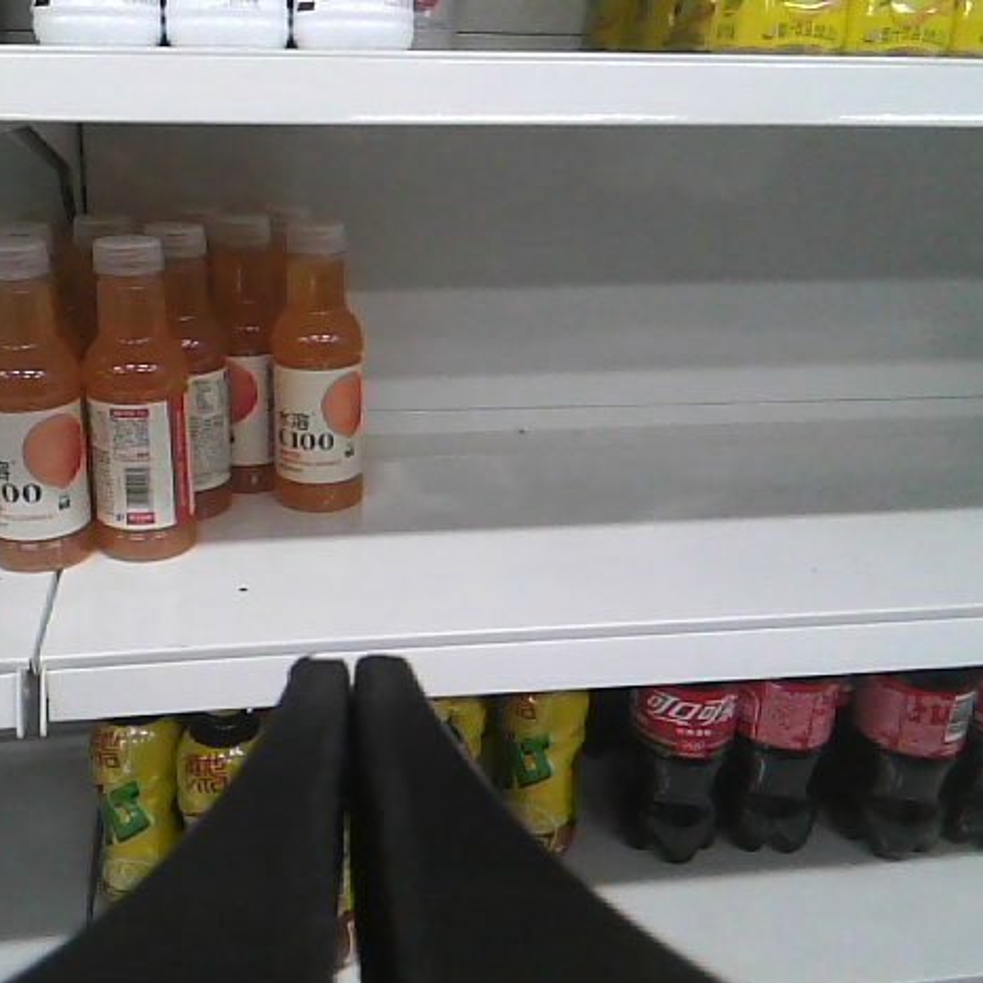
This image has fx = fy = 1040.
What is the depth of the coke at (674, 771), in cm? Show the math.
Real span ≈ 6.2 cm
Opposite edges: (631, 768), (715, 774)
Span in pixels = sqrt((715 - 631)^2 + (774 - 768)^2) = 84 px
Depth = focal length * real span / span in pixels = 1040 * 6.2 / 84 = 76.8 cm
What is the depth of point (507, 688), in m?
0.586
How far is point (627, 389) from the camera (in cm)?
91.7
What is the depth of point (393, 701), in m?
0.104
